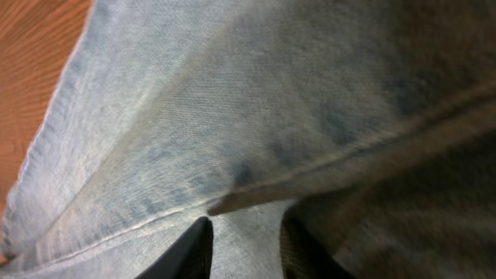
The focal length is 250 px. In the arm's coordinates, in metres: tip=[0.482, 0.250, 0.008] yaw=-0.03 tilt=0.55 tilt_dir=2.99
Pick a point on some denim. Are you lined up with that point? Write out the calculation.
Denim: at (238, 107)
Going straight down, the gripper lands at: (262, 211)
Gap right in the image ≈ -0.011 m
Gap up in the image ≈ 0.043 m
Image right, in the arm's axes = (cos(yaw), sin(yaw)) = (cos(-0.03), sin(-0.03)) = (1.000, -0.030)
Image up, in the arm's axes = (-sin(yaw), cos(yaw)) = (0.030, 1.000)
Move = gap right · image right + gap up · image up = -0.011 · (1.000, -0.030) + 0.043 · (0.030, 1.000) = (-0.010, 0.043) m
Target = tip + move = (0.482, 0.250) + (-0.010, 0.043) = (0.472, 0.293) m
Length of the move = √((-0.010)² + 0.043²) = 0.044 m
Lined up (within 0.02 m)? 0.044 ≥ 0.02, so no
